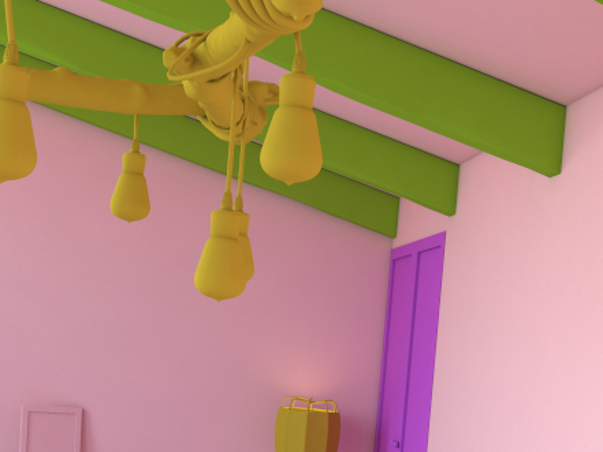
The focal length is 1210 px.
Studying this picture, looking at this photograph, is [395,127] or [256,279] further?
[256,279]

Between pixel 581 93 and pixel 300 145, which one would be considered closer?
pixel 300 145

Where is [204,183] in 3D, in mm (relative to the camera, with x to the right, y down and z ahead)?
(-677, -290, 8577)

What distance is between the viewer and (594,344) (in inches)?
174

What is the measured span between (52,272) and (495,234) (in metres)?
3.64

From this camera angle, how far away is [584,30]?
13.7 feet

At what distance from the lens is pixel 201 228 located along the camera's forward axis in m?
8.55

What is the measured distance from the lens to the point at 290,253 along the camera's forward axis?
339 inches

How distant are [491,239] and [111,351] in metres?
3.39

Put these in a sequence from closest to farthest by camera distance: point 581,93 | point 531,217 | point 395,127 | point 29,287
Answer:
point 581,93
point 531,217
point 395,127
point 29,287

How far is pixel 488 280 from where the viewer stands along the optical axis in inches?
235

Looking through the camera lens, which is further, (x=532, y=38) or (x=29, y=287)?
(x=29, y=287)

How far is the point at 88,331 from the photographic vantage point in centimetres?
840

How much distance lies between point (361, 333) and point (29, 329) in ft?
7.59

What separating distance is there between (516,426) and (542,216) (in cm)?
93

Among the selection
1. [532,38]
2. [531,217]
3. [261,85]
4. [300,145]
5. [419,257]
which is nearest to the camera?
[300,145]

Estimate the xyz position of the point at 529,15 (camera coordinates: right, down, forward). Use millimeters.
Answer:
(781, -714, 4217)

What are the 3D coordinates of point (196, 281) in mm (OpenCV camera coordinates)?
(-203, 109, 2350)

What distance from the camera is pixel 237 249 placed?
7.73 ft

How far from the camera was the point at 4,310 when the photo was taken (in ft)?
27.4

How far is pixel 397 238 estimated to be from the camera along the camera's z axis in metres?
8.54

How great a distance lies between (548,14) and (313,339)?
474 cm

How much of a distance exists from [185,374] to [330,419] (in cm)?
111
